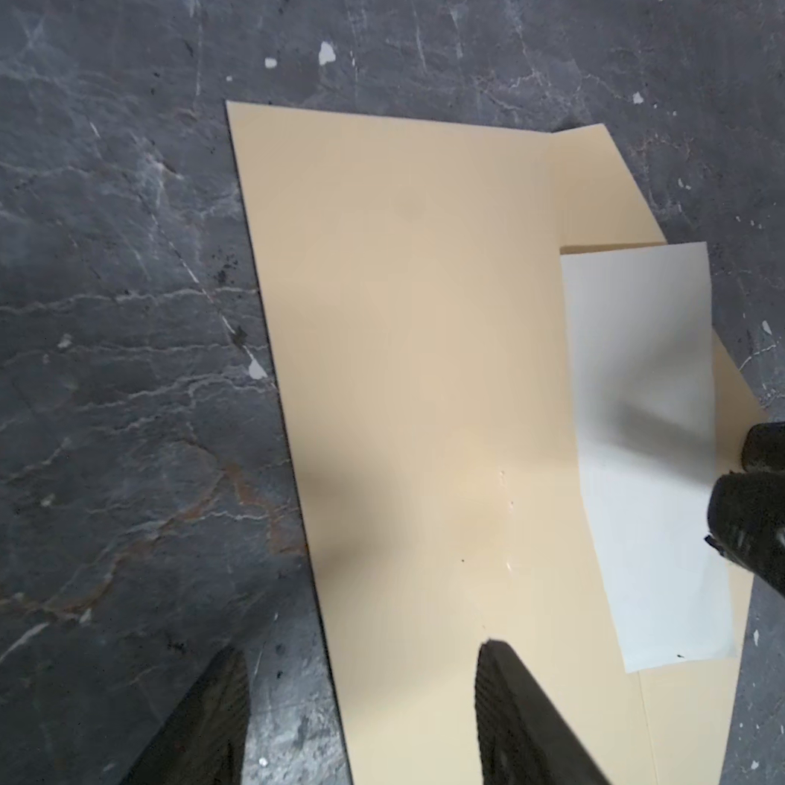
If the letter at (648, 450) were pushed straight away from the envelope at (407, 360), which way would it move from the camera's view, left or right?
Right

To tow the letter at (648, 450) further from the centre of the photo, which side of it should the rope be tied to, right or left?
Right

